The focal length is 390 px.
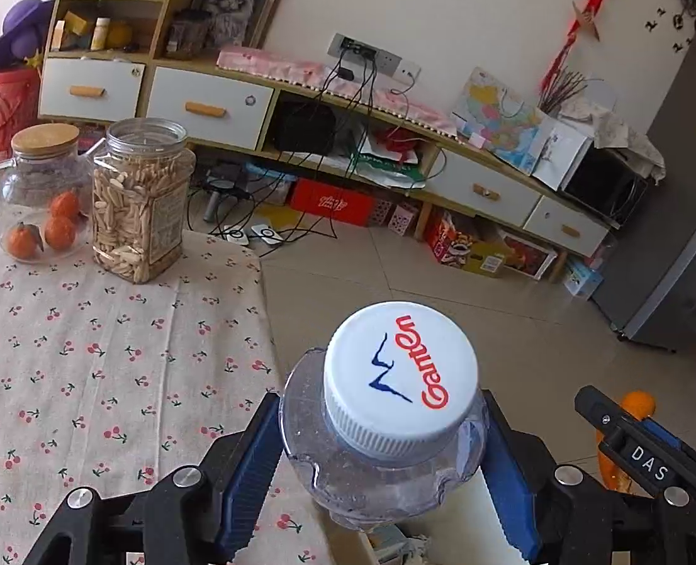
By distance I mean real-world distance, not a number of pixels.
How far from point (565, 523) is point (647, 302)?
1.85m

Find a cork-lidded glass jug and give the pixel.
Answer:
(34, 191)

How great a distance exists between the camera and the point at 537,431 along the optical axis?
2.762 feet

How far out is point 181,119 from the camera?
1.00 m

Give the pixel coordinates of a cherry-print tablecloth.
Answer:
(40,367)

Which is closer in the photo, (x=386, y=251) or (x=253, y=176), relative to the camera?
(x=253, y=176)

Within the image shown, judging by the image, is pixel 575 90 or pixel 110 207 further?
pixel 575 90

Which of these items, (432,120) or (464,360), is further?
(432,120)

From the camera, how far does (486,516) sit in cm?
41.0

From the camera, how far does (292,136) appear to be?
44.18 inches

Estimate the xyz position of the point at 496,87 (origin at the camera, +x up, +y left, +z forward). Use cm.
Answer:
(77.8, -56.5, 131.3)

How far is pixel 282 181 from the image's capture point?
4.024ft

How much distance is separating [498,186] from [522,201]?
0.435ft

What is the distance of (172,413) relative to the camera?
0.27 metres

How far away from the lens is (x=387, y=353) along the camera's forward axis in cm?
8.8

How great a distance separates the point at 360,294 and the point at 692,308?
5.804 ft

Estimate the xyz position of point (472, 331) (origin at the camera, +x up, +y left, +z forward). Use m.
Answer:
(-0.144, -0.364, 1.095)

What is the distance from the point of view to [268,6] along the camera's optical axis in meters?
1.05

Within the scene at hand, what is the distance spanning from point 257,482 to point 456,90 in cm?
153.9
